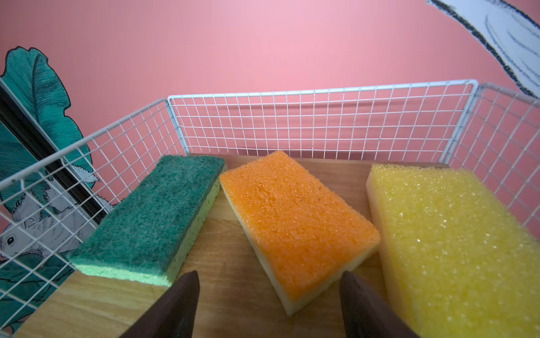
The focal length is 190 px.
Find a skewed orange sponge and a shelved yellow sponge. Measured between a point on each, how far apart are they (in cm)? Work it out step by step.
Skewed orange sponge: at (294, 222), depth ≈ 12.3 cm
Shelved yellow sponge: at (456, 248), depth ≈ 9.8 cm
Offset in the image plane ≈ 8.0 cm
Depth offset = 12.3 - 9.8 = 2.5 cm
Total distance = sqrt(offset in the image plane^2 + depth offset^2) = sqrt(8.0^2 + 2.5^2) = 8.4 cm
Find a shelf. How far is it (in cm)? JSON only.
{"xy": [292, 122], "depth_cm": 33.8}
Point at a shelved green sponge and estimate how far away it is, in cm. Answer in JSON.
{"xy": [152, 216], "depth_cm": 14.1}
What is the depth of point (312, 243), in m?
0.11
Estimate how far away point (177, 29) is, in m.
0.29
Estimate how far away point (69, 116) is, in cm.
42.4
